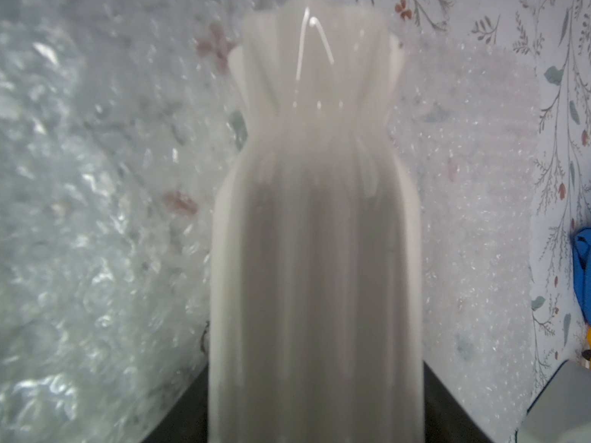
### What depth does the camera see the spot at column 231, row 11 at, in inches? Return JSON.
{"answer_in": 3.8}

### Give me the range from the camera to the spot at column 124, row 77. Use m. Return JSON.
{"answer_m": 0.085}

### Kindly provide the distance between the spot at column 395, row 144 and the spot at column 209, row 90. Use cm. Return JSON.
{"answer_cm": 9.3}

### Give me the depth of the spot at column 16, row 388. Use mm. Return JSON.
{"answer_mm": 79}

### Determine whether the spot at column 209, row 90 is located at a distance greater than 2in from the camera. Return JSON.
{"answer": true}

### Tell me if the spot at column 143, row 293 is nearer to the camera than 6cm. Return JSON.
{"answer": false}

